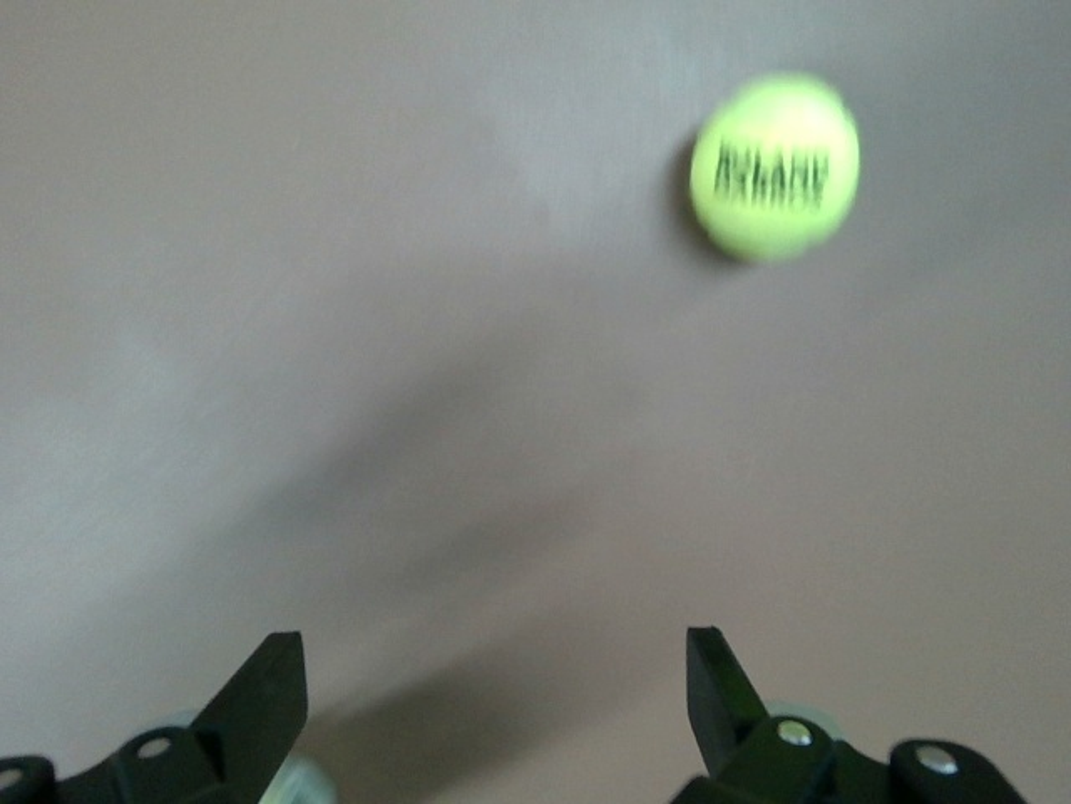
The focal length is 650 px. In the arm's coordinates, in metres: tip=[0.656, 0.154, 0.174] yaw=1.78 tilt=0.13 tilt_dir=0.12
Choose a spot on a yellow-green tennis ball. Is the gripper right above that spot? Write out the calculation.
Yellow-green tennis ball: at (775, 159)
Spot straight below the gripper: (518, 438)
Gap right in the picture ≈ 0.104 m
Gap up in the picture ≈ 0.128 m
Picture right, in the arm's axes = (cos(yaw), sin(yaw)) = (cos(1.78), sin(1.78)) = (-0.208, 0.978)
Picture up, in the arm's axes = (-sin(yaw), cos(yaw)) = (-0.978, -0.208)
Move = gap right · picture right + gap up · picture up = 0.104 · (-0.208, 0.978) + 0.128 · (-0.978, -0.208) = (-0.147, 0.075) m
New position = tip + move = (0.656, 0.154) + (-0.147, 0.075) = (0.509, 0.229) m
Distance to move = √((-0.147)² + 0.075²) = 0.165 m
Lined up (within 0.02 m)? 0.165 ≥ 0.02, so no
